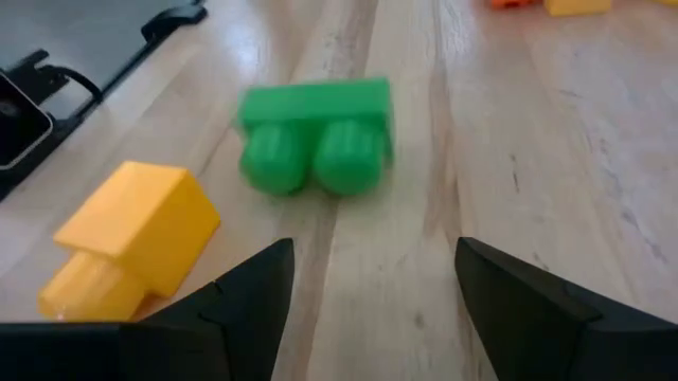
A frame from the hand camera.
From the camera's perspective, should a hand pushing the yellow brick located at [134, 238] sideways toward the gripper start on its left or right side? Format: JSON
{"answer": "left"}
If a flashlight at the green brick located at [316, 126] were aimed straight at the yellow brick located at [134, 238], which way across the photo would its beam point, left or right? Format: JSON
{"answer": "left"}
